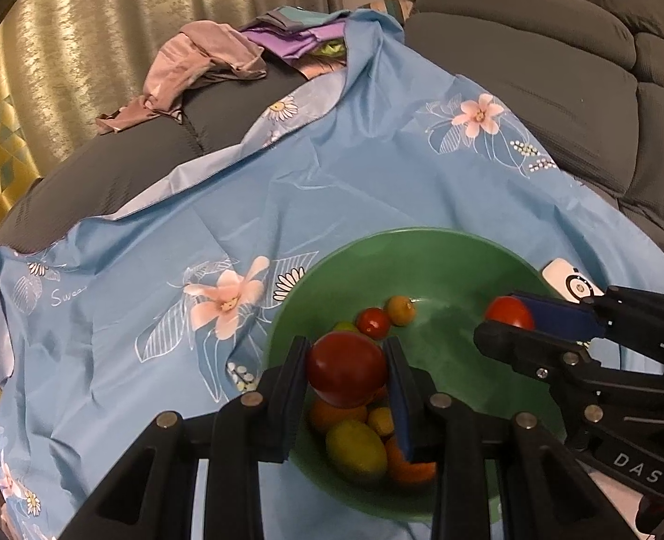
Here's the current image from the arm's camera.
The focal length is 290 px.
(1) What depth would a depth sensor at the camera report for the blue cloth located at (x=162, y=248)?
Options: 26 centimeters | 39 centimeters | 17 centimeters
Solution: 39 centimeters
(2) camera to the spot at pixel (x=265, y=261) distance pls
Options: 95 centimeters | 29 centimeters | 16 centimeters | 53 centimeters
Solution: 29 centimeters
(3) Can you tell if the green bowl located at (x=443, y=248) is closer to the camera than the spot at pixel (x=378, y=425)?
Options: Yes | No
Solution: No
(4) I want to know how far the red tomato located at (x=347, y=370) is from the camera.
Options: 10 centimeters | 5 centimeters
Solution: 10 centimeters
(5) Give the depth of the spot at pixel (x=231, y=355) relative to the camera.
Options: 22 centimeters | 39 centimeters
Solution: 22 centimeters
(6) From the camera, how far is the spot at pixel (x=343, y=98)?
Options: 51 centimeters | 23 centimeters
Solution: 51 centimeters
